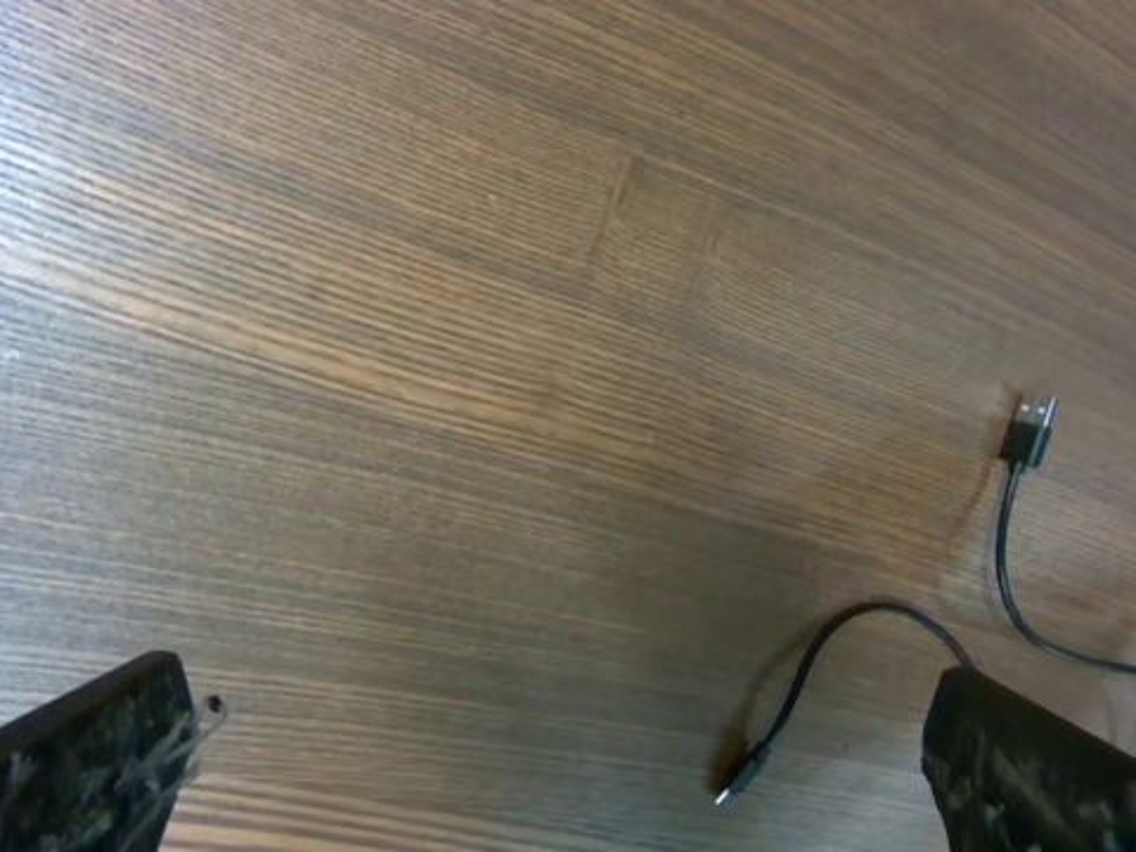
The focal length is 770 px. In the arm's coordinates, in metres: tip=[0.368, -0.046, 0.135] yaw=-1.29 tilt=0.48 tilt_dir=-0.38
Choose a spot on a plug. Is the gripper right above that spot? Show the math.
Plug: at (1028, 431)
Where the gripper would land: (419, 496)
Error right in the picture ≈ 0.241 m
Error up in the picture ≈ 0.016 m
Picture right, in the arm's axes = (cos(yaw), sin(yaw)) = (cos(-1.29), sin(-1.29)) = (0.277, -0.961)
Picture up, in the arm's axes = (-sin(yaw), cos(yaw)) = (0.961, 0.277)
Move = error right × picture right + error up × picture up = 0.241 × (0.277, -0.961) + 0.016 × (0.961, 0.277) = (0.082, -0.227) m
Target = tip + move = (0.368, -0.046) + (0.082, -0.227) = (0.450, -0.273) m
Length of the move = √(0.082² + (-0.227)²) = 0.241 m
Lined up (within 0.02 m)? 0.241 ≥ 0.02, so no
